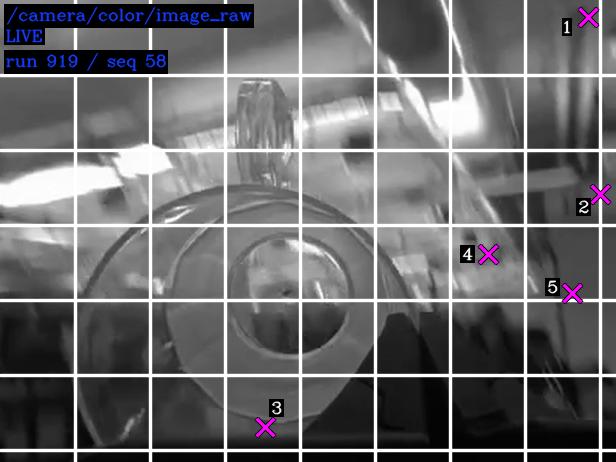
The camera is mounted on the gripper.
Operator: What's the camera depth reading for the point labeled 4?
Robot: 3.6m.
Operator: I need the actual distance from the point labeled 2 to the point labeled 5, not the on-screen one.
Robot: 0.8m.
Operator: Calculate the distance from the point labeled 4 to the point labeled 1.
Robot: 1.8m.
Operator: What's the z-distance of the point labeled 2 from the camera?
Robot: 3.4m.
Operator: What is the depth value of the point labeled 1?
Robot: 2.2m.
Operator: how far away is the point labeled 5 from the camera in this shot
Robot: 3.4m.
